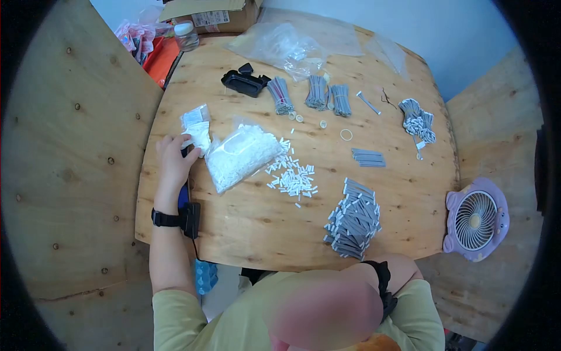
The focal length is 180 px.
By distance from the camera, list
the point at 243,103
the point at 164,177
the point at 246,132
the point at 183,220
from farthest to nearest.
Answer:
the point at 243,103
the point at 246,132
the point at 183,220
the point at 164,177

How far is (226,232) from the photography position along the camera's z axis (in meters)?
0.36

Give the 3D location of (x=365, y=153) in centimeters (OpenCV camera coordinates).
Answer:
(22.8, -4.4, 40.8)

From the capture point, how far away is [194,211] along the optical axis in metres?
0.31

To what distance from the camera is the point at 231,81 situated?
43.3 cm

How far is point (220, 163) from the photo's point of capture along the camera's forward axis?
1.152 ft

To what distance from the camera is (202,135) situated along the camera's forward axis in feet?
1.23

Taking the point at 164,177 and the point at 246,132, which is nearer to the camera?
the point at 164,177

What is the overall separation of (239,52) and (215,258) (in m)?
0.56

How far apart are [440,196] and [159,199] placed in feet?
2.56

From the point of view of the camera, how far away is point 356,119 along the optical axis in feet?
1.41

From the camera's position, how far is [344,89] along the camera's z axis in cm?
41.3

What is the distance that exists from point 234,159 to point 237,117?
0.12 m

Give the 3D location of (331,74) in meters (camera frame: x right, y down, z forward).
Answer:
(0.172, -0.291, 0.466)

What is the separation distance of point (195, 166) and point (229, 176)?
0.10 meters

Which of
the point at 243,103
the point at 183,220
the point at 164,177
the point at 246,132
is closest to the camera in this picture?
the point at 164,177

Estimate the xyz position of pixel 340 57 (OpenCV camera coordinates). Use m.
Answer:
(0.225, -0.384, 0.487)

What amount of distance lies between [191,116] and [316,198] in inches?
14.10

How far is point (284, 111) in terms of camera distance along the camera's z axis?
0.40 metres

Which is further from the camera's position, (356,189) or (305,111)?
(305,111)

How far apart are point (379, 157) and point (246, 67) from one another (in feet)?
1.43

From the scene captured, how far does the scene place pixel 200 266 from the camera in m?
0.77
